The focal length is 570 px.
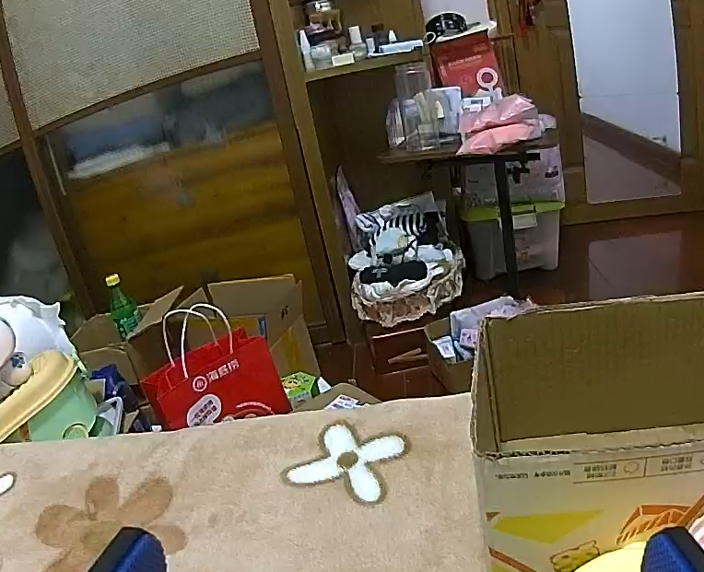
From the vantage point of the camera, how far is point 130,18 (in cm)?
118.0

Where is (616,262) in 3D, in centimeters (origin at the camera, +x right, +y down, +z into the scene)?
(81.3, -9.0, 163.6)

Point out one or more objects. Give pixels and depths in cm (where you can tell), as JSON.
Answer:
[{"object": "brown flowered blanket", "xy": [247, 561], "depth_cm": 35.8}, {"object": "small cluttered table", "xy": [477, 156]}, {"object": "red paper bag", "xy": [215, 386], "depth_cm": 97.1}, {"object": "open cardboard box", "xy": [680, 478], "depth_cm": 22.8}]

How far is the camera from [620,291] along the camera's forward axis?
148.1 centimetres

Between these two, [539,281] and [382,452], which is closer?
[382,452]

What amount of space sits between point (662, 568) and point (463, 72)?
170.3 centimetres

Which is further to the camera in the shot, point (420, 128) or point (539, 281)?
point (539, 281)

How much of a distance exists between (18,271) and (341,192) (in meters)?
1.05

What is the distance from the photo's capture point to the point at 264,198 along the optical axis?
4.641ft

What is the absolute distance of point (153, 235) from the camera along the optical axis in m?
1.48

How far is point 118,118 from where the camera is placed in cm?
137.3

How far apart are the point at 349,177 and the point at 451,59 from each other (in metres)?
0.49

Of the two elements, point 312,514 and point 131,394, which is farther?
point 131,394

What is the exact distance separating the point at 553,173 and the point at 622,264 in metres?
0.39

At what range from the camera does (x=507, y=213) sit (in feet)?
4.34

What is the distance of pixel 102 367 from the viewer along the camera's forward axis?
1.06 m

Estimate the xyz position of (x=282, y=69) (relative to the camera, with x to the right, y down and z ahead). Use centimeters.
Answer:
(-16.3, -49.3, 122.1)

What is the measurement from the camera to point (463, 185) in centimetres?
157.6
